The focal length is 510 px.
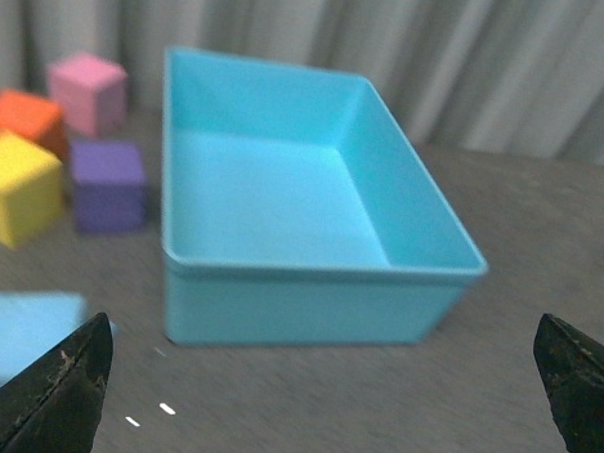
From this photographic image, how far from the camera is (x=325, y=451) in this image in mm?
351

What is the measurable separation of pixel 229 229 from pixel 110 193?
0.392 feet

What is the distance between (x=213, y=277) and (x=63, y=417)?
0.794ft

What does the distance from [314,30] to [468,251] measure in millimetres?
364

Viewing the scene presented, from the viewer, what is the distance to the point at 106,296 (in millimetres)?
396

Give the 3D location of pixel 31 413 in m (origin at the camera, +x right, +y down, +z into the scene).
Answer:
(-0.038, 0.026, 0.070)

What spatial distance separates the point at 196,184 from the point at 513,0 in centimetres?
48.2

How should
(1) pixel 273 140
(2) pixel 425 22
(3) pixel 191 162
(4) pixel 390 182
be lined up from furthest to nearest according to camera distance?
(2) pixel 425 22, (1) pixel 273 140, (3) pixel 191 162, (4) pixel 390 182

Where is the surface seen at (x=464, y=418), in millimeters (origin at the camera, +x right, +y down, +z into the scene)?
(123, 146, 401)

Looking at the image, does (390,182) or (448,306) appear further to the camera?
(390,182)

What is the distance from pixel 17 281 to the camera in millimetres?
385

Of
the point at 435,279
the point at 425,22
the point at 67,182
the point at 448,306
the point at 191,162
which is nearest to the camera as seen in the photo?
the point at 435,279

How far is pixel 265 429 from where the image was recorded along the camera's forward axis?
1.151 feet

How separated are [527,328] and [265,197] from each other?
0.286 m

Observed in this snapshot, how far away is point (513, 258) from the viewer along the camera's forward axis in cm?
58.9

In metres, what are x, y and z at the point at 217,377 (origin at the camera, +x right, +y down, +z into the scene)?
(-0.061, 0.109, 0.369)

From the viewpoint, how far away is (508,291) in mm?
537

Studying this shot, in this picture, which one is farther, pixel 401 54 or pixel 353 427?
pixel 401 54

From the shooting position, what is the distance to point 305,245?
1.646ft

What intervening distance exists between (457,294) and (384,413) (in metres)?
0.104

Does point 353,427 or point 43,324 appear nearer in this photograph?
point 43,324

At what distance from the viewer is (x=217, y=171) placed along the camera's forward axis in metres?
0.557

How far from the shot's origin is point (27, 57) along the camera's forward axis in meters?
0.602
